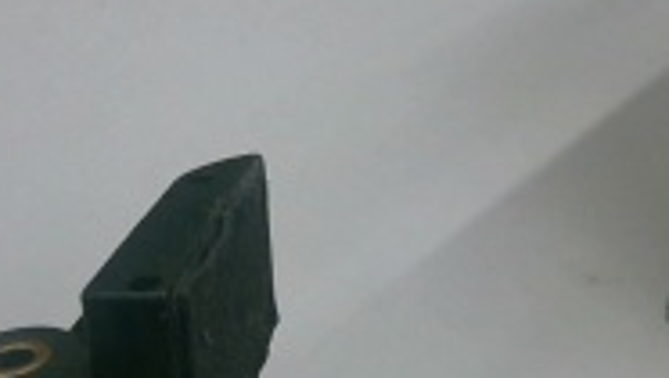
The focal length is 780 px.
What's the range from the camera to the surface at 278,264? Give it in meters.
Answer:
about 0.231 meters
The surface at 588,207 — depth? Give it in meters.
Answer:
about 0.248 meters
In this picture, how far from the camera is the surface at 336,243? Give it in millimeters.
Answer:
about 238 millimeters
